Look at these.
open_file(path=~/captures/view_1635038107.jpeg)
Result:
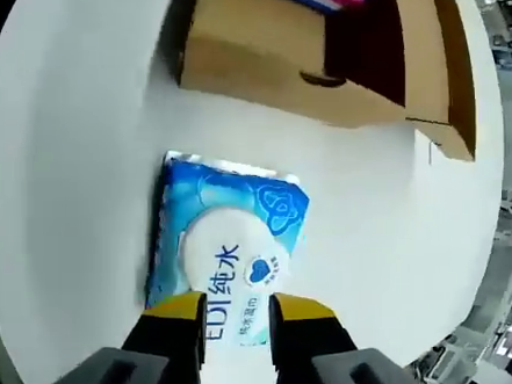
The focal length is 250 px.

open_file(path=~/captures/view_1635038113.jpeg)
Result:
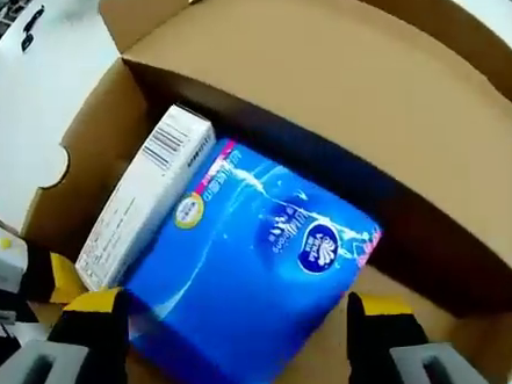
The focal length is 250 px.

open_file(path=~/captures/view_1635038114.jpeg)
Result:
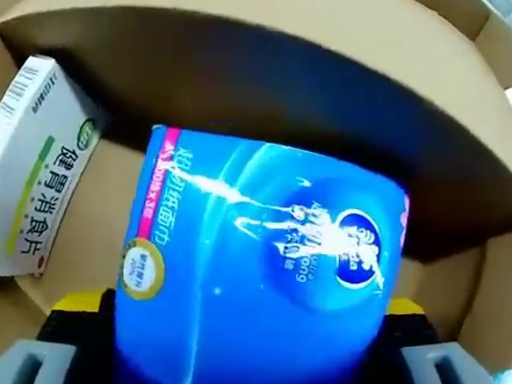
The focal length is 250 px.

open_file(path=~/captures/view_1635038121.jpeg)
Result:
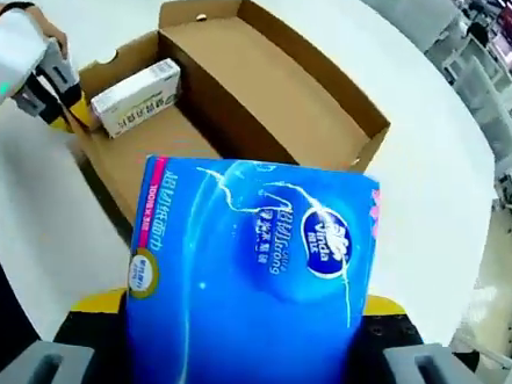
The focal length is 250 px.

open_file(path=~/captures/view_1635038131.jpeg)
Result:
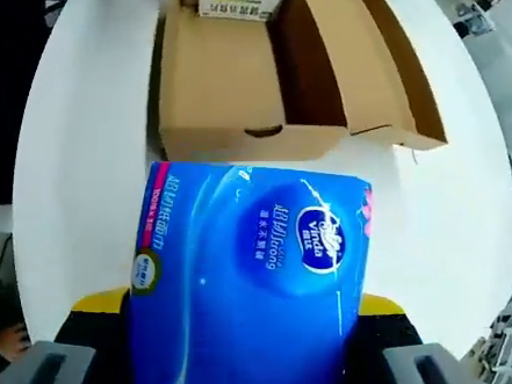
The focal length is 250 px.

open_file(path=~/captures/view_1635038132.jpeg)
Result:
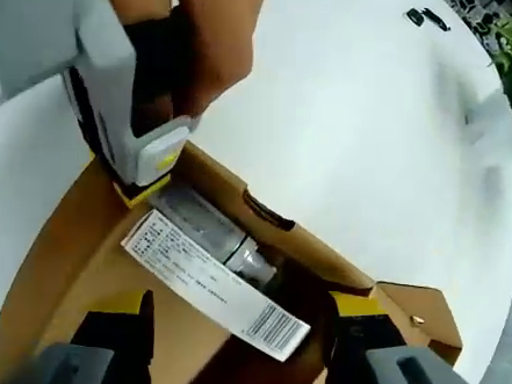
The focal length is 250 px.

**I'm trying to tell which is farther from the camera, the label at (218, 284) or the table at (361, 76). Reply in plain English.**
Of the label at (218, 284) and the table at (361, 76), the one with the larger depth is the table.

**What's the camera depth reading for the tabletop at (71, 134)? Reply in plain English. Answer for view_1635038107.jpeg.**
Looking through the camera, the tabletop at (71, 134) is about 6.2 in away.

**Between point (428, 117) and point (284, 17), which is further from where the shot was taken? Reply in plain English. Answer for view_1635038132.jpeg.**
Between point (284, 17) and point (428, 117), the one lying at greater depth is point (428, 117).

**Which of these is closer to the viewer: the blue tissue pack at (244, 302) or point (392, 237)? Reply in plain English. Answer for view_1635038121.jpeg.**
Weighing the blue tissue pack at (244, 302) against point (392, 237) for camera distance, the nearer is the blue tissue pack at (244, 302).

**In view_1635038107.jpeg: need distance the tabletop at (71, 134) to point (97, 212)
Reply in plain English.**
The distance from the tabletop at (71, 134) to point (97, 212) is 2.8 in.

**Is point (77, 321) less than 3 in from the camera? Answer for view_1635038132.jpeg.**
no

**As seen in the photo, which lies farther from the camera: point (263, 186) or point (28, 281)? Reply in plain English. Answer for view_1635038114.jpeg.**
Between point (263, 186) and point (28, 281), the object deeper in the scene is point (28, 281).

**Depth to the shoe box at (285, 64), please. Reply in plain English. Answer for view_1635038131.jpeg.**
The shoe box at (285, 64) appears at a camera distance of 11.4 in.

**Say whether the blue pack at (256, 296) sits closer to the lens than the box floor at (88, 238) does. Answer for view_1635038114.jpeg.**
yes

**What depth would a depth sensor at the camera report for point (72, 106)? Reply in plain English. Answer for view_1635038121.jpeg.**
The camera's distance to point (72, 106) comes out to 8.3 in.

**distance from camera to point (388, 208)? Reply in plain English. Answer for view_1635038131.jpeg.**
The estimated depth of point (388, 208) from the camera is 11.7 in.

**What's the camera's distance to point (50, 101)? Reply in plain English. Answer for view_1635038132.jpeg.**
Relative to the camera, point (50, 101) sits at a depth of 6.5 in.

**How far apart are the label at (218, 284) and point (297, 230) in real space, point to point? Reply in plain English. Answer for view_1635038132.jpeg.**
The distance from the label at (218, 284) to point (297, 230) is 2.0 in.

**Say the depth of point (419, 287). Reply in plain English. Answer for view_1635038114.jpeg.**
Seen from the camera, point (419, 287) lies at a depth of 5.0 in.

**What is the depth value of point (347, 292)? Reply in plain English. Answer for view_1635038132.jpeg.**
The depth at point (347, 292) is 5.2 in.

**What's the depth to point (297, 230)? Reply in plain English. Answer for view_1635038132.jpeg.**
The camera sees point (297, 230) at a depth of 4.4 in.

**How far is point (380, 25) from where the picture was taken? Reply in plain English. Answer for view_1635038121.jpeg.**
Along the camera's viewing axis, point (380, 25) is 22.7 in out.

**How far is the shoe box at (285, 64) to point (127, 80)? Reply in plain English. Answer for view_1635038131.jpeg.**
In the real scene, the shoe box at (285, 64) and point (127, 80) are separated by 8.1 in, point to point.

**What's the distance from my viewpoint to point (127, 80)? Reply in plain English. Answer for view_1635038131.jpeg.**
The picture puts point (127, 80) at a depth of 9.9 in.

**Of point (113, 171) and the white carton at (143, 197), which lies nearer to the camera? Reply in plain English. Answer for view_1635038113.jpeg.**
When point (113, 171) and the white carton at (143, 197) are compared by distance to the camera, the closer is the white carton at (143, 197).

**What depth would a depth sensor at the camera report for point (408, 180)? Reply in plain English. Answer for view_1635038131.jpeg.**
The distance between the lens and point (408, 180) is 12.3 in.

